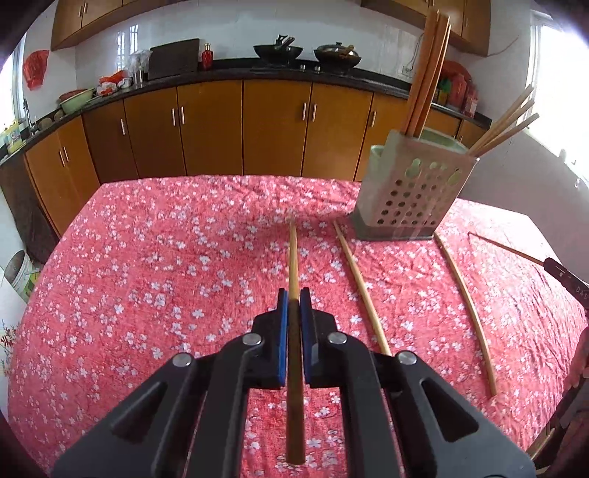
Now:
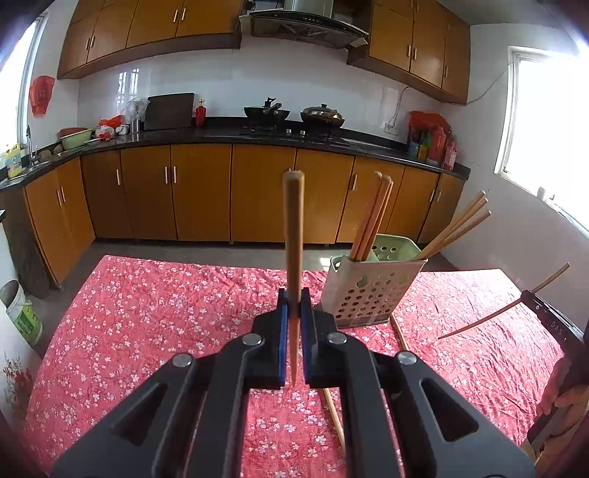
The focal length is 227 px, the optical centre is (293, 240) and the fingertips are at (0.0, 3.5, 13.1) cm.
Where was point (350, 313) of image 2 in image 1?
[394, 219]
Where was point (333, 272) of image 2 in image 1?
[375, 160]
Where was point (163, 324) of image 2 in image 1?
[160, 239]
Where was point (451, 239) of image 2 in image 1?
[496, 141]
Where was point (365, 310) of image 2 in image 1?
[411, 217]
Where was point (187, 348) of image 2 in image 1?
[188, 266]
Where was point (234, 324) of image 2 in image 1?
[249, 232]
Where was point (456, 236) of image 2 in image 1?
[502, 139]
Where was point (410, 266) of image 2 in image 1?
[461, 161]
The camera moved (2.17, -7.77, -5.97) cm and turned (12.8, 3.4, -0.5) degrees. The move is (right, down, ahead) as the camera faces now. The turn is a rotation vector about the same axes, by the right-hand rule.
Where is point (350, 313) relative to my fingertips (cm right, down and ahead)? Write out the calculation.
In image 1: (394, 219)
Lens distortion: too large to triangulate
Depth by eye ≈ 32.4 cm
Right of the camera ≈ 8.6 cm
Down from the camera ≈ 11.2 cm
From the fingertips = (right, down, depth) - fingertips = (8.6, 11.2, 32.4) - (0.0, 3.5, 13.1) = (8.6, 7.7, 19.3) cm
Between the fingers? no
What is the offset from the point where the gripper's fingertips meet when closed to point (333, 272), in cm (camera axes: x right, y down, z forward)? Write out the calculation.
In image 1: (375, 160)
Lens distortion: too large to triangulate
Depth by eye ≈ 30.5 cm
Right of the camera = (x - centre x) × depth / focal length = (333 - 293) × 30.5 / 227 = 5.4 cm
Down from the camera = (y - centre y) × depth / focal length = (272 - 240) × 30.5 / 227 = 4.3 cm
From the fingertips = (right, down, depth) - fingertips = (5.4, 4.3, 30.5) - (0.0, 3.5, 13.1) = (5.4, 0.8, 17.4) cm
Between the fingers? no
